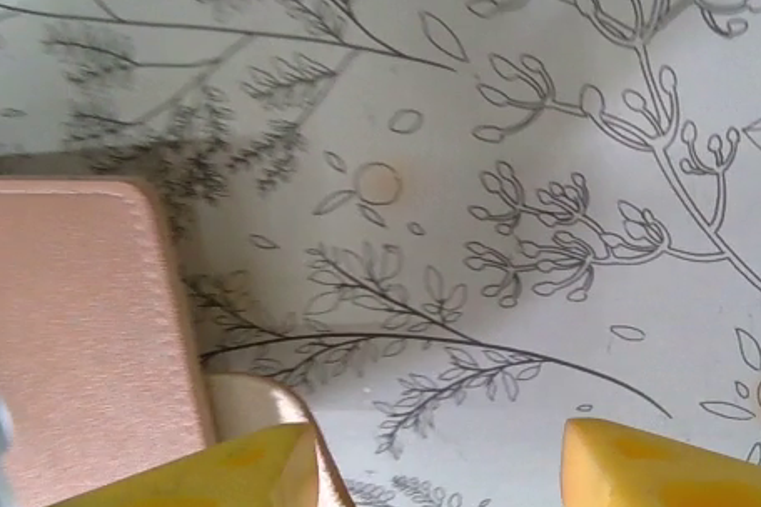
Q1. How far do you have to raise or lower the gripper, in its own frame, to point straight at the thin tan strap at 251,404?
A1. 0.030 m down.

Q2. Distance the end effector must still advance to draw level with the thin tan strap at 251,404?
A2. About 0.043 m.

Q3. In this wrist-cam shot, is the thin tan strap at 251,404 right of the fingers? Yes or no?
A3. no

